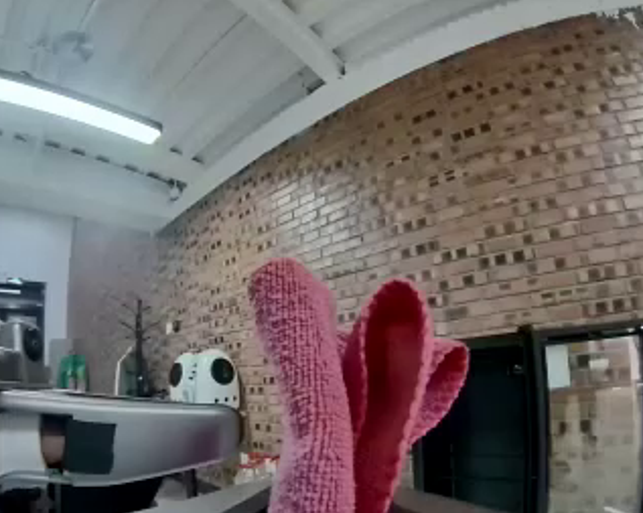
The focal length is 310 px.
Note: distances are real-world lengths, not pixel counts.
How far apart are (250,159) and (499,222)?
1.73m

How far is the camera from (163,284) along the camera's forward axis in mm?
2761

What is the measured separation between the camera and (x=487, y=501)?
0.85 m

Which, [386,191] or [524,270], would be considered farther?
[386,191]

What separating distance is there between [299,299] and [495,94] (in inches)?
64.87

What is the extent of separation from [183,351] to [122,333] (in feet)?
3.05

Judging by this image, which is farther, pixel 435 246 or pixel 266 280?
pixel 435 246

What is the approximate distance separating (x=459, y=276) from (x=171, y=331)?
2396 mm

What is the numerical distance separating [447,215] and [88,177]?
2.82 metres

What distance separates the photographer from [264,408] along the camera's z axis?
1.70m

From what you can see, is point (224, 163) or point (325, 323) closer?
point (325, 323)

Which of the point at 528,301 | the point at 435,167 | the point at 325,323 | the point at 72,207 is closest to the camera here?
the point at 325,323

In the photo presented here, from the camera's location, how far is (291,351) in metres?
0.08

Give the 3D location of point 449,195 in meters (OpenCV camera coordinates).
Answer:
(0.560, -0.283, 1.335)

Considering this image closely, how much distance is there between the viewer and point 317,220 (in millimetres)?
1754

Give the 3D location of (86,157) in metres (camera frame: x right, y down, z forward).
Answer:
(-2.039, -0.975, 2.361)

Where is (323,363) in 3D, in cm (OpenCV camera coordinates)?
(0.1, 2.9, 7.8)

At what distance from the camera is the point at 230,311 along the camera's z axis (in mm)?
2064

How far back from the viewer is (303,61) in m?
1.98

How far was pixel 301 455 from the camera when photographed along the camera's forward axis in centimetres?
6.3

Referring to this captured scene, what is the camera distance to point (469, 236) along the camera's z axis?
1.24 m

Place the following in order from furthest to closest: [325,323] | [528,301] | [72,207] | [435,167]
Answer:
[72,207]
[435,167]
[528,301]
[325,323]

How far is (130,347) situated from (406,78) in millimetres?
3040
